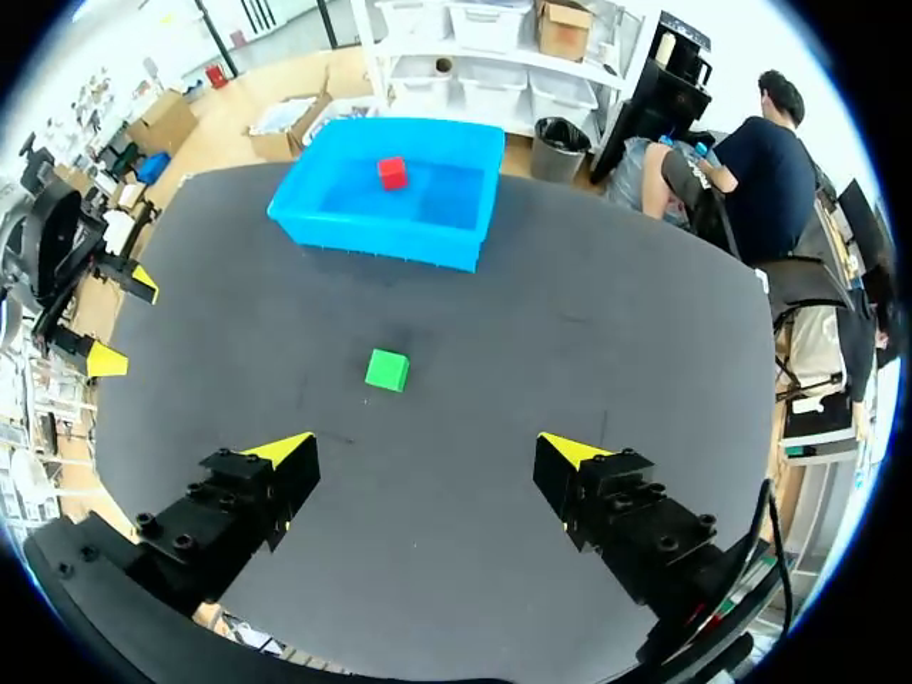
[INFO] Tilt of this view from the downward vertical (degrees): 14°
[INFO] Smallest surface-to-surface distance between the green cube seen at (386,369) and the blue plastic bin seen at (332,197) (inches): 3.7 in
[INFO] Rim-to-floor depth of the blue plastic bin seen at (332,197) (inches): 2.7 in
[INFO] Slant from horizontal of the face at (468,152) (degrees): 86°
